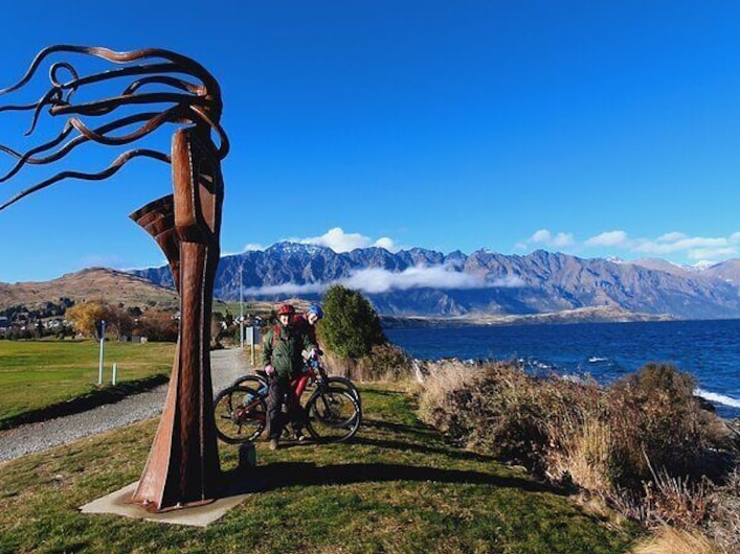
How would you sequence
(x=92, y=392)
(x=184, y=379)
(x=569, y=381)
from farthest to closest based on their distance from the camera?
(x=92, y=392), (x=569, y=381), (x=184, y=379)

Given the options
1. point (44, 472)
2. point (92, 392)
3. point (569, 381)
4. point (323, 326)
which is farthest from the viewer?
point (323, 326)

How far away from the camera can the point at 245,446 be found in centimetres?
767

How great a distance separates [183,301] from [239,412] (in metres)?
3.13

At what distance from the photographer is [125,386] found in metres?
21.0

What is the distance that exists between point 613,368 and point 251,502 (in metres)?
47.6

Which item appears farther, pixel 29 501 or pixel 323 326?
pixel 323 326

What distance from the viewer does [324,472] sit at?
7642mm

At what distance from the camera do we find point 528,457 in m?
10.0

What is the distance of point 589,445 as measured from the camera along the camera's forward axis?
28.4 feet

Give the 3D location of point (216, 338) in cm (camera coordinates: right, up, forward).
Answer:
(-1614, -644, 5896)

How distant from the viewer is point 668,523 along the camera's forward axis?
7.25m

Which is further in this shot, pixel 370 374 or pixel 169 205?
pixel 370 374

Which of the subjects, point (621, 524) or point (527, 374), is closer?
point (621, 524)

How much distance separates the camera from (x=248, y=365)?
2912 cm

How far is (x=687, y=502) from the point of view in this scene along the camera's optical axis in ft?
25.4

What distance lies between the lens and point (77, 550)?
210 inches

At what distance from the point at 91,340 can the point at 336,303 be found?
46238 mm

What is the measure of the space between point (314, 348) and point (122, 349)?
1581 inches

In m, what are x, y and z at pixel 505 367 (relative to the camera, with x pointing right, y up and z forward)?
(3.28, -2.20, 13.57)

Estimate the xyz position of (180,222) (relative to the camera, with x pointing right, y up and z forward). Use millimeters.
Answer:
(-2275, 659, 6736)

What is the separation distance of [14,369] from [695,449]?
1112 inches

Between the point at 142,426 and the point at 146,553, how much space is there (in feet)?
24.8
